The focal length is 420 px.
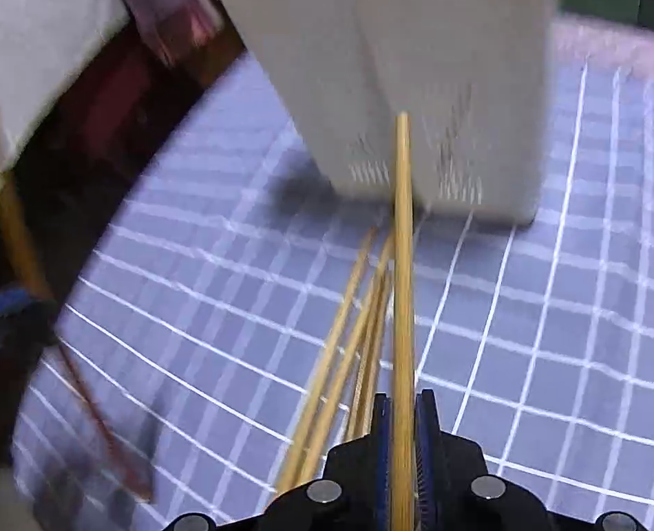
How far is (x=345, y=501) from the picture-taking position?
2.95 inches

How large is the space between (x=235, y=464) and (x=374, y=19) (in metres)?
0.216

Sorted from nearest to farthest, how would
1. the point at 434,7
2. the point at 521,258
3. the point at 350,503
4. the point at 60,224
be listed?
the point at 350,503, the point at 434,7, the point at 521,258, the point at 60,224

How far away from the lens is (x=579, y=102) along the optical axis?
0.244 meters

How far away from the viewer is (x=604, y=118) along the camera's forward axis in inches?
9.06

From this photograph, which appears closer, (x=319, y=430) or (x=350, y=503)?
(x=350, y=503)

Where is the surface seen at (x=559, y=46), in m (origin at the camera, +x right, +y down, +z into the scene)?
(0.184, -0.192, 0.284)

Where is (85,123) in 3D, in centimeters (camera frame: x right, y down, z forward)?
(-73.6, -43.2, 107.2)

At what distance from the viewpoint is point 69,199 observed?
1408 mm

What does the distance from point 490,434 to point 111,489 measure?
232 millimetres

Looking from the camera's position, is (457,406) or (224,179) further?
(224,179)

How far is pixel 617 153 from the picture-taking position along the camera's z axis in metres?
0.213

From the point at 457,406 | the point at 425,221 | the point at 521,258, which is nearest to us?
the point at 457,406

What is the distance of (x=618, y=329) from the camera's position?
0.164m

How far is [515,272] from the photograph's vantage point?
20.0cm

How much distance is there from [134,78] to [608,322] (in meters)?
1.455

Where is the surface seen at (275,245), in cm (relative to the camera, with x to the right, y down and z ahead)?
(-3.2, -1.3, 26.7)

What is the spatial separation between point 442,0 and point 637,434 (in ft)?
0.636

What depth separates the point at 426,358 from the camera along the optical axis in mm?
194

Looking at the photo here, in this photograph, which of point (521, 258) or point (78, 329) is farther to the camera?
point (78, 329)

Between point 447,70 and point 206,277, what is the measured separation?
197 millimetres

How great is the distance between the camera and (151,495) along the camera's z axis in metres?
0.209
